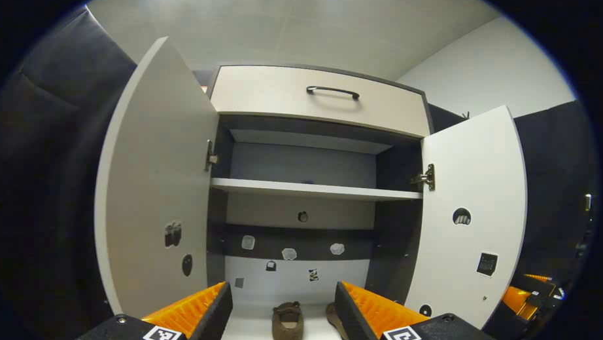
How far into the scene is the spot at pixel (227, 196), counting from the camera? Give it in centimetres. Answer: 60.9
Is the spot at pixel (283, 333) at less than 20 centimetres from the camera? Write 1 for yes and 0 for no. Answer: 0
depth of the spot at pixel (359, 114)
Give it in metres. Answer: 0.421
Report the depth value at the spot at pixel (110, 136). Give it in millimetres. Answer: 113
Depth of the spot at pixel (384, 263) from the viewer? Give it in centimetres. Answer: 52.9
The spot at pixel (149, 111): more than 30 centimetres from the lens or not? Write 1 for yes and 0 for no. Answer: 0
